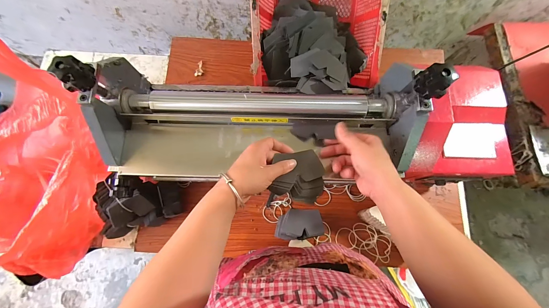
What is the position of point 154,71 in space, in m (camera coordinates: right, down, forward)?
(-0.345, -0.236, 0.664)

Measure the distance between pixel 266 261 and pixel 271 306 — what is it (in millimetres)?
211

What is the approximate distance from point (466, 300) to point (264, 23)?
24.03 inches

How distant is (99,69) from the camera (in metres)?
0.360

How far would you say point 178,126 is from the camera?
17.38 inches

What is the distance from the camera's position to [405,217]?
1.005 feet

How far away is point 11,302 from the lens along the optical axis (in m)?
1.118

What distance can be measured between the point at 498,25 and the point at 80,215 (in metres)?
1.277

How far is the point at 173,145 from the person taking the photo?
0.434m

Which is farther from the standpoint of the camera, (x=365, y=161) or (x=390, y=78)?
(x=390, y=78)

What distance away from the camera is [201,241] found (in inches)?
11.27

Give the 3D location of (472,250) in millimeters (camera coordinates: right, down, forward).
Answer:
(230, 113, 270)

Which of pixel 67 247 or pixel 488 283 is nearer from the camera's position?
pixel 488 283

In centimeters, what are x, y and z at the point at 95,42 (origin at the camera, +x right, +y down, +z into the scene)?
(-65.5, -40.9, 84.5)

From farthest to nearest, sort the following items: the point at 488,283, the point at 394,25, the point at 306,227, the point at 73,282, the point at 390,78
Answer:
the point at 73,282, the point at 394,25, the point at 306,227, the point at 390,78, the point at 488,283

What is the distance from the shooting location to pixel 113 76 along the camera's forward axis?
0.390 metres

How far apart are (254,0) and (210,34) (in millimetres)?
374

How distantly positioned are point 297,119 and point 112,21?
2.468 feet

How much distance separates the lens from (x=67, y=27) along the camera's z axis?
77.4 cm

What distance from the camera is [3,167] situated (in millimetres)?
519

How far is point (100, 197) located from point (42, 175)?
223 mm

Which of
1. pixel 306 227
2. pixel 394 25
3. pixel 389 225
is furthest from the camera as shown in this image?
pixel 394 25
